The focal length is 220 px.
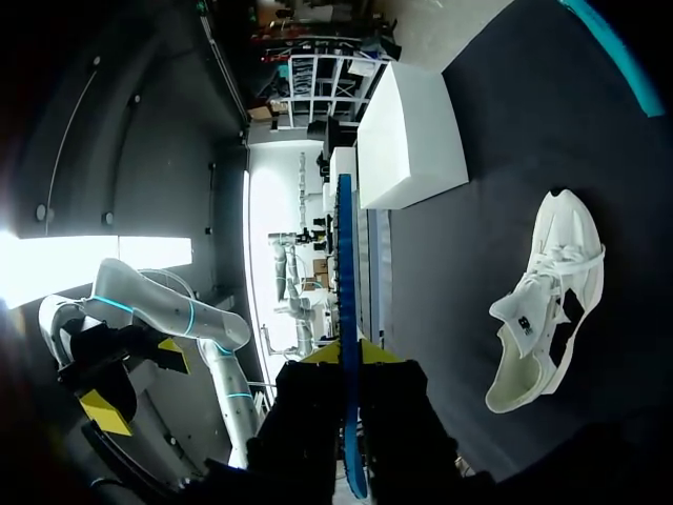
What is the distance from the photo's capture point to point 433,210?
0.539 meters

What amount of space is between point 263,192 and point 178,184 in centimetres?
197.6

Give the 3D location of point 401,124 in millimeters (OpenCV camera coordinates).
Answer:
(94, -257, 361)

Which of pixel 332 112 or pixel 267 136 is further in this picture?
pixel 267 136

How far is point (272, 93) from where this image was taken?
2.703 metres

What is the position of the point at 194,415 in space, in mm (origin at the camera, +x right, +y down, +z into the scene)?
(-2600, 2565, 2219)

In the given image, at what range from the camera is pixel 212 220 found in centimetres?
409.7

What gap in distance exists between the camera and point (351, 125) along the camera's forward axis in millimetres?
3250

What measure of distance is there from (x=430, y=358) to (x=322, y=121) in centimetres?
466.5

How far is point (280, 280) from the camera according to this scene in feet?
5.065

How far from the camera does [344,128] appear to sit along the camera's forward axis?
331.8 cm

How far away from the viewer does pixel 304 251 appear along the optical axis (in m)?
4.343

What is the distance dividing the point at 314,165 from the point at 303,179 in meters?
0.736

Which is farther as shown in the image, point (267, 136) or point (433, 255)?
point (267, 136)

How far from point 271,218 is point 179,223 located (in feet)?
6.634

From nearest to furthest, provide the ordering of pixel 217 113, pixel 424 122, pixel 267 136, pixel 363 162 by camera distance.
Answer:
1. pixel 424 122
2. pixel 363 162
3. pixel 217 113
4. pixel 267 136

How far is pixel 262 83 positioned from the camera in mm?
2259

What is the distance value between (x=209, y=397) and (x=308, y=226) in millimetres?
3969

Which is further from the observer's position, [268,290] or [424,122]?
[268,290]

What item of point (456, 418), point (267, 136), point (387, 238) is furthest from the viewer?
point (267, 136)

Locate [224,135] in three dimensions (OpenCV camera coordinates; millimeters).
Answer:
(-2879, -2789, 3797)

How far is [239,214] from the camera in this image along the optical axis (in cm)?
420.8

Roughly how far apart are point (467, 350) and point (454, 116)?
522mm
